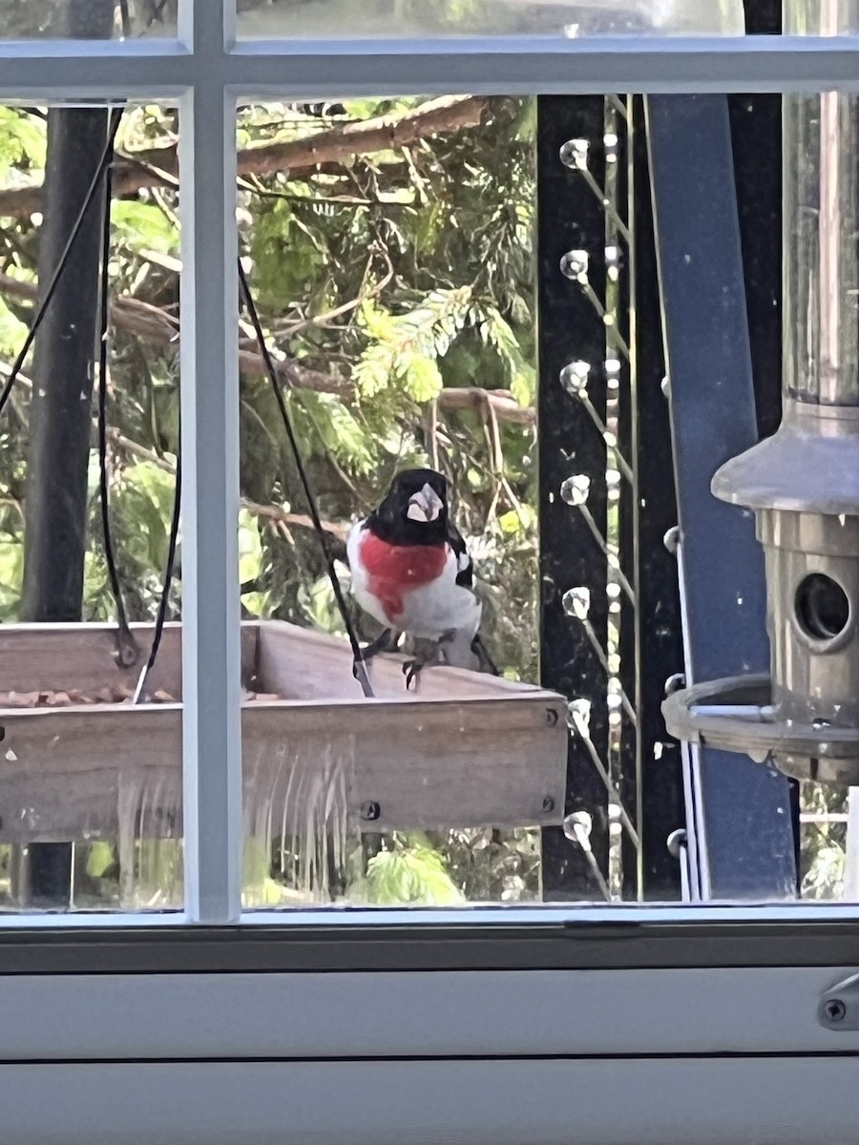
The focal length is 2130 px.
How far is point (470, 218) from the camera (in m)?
1.536
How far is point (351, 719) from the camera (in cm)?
146.0
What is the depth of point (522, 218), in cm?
158.2
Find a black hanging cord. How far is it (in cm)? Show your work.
Position in the image: (103, 344)
Edges: (108, 143), (126, 665)
Apparent span = √((126 − 108)² + (665 − 143)²) = 522 px
Actual span ≈ 35.0 cm
Distance = focal length × actual span / apparent span = 2130 × 35.0 / 522 = 142.8 cm
